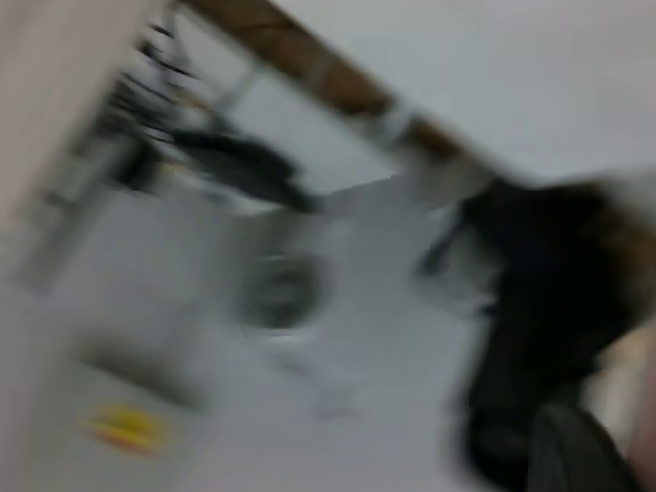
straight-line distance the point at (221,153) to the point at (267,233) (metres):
1.20
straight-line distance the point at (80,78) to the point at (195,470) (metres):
2.72
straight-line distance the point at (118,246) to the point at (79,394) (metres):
0.67
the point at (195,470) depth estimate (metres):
3.19
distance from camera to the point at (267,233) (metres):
3.02
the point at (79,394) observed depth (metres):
3.27
